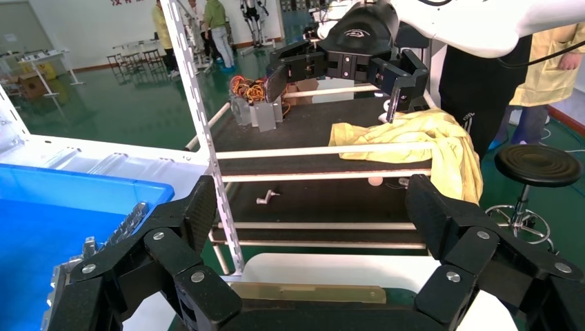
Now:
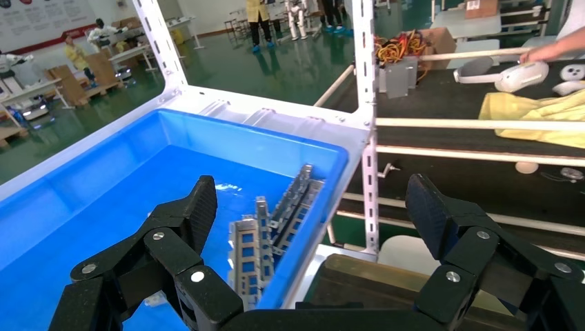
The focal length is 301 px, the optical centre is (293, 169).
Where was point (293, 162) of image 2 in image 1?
[129, 202]
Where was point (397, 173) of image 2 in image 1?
[278, 198]
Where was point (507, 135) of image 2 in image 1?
[347, 157]
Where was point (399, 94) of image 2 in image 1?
[269, 127]
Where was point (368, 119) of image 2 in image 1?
[209, 157]
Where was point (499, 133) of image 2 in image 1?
[341, 156]
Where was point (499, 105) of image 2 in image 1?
[342, 133]
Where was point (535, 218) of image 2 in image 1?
[384, 221]
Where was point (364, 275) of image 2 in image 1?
hidden
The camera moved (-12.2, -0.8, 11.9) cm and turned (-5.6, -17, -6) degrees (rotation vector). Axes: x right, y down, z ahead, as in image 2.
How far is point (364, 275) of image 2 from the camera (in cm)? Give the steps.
Same point in image 1: hidden, so can't triangulate
Depth by eye ≈ 60.7 cm
